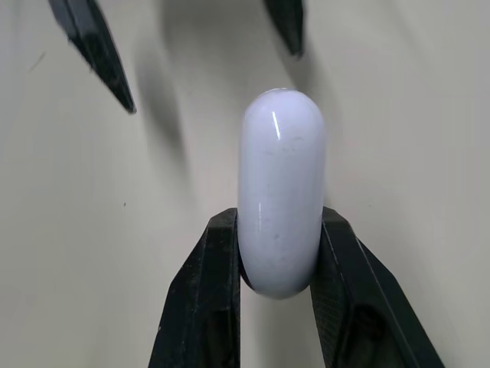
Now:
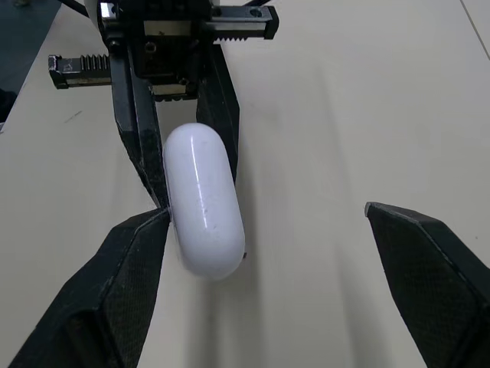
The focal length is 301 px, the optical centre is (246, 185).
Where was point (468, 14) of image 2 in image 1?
out of view
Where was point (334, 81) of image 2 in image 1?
out of view
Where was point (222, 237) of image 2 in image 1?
moved
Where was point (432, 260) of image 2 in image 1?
on the gripper
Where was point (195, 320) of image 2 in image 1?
hidden
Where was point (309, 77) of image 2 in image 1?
out of view
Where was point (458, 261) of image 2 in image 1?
on the gripper
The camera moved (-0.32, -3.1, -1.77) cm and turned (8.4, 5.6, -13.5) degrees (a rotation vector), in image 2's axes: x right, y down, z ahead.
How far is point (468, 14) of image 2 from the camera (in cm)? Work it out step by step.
Match in image 1: out of view, so can't triangulate
Estimated depth ≈ 31.1 cm
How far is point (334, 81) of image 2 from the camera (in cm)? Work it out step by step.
Match in image 1: out of view, so can't triangulate
Estimated depth ≈ 24.7 cm
